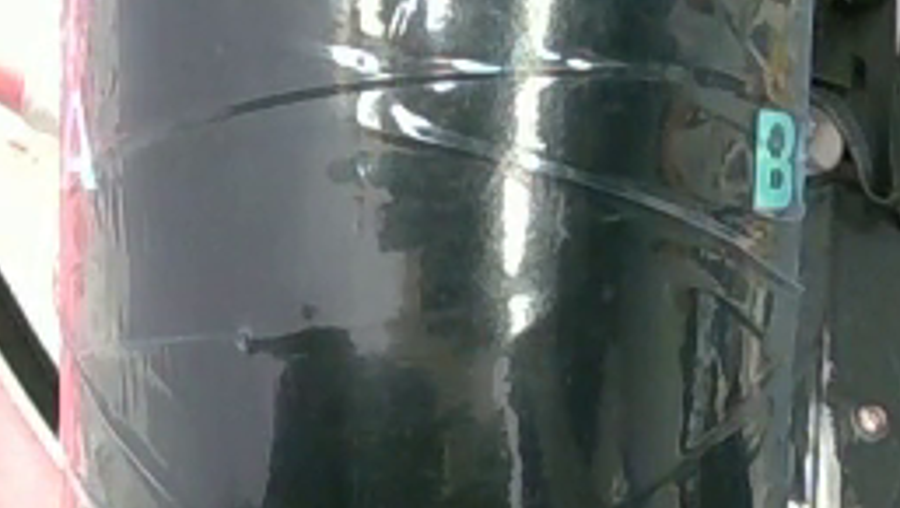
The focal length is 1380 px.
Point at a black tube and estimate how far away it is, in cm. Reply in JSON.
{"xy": [435, 22], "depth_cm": 9.2}
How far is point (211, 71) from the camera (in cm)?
9.6
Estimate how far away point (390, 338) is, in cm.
9.5
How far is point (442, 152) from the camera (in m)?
0.093
